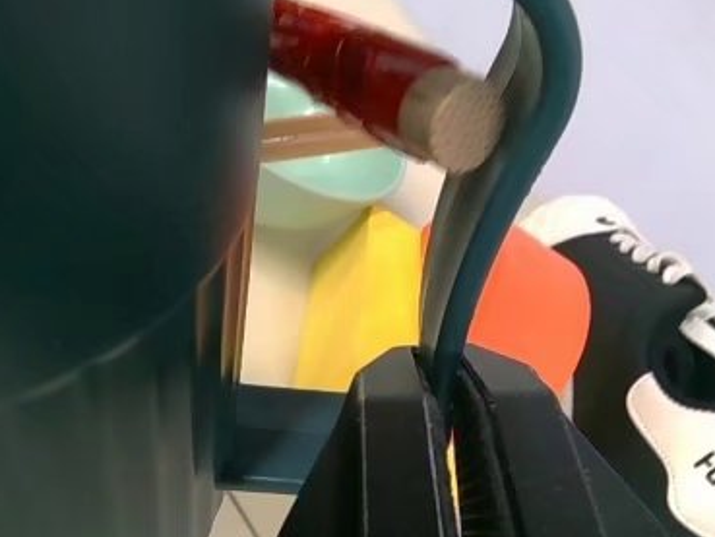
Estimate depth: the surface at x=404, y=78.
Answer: Approx. 7.6 centimeters.
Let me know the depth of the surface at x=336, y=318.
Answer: Approx. 34.5 centimeters.
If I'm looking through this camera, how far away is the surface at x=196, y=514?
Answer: Approx. 10.2 centimeters.
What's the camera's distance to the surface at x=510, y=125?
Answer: Approx. 7.0 centimeters.
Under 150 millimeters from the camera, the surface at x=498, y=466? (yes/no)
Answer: Yes.
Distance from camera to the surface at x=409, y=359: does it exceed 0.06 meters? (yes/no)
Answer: Yes.
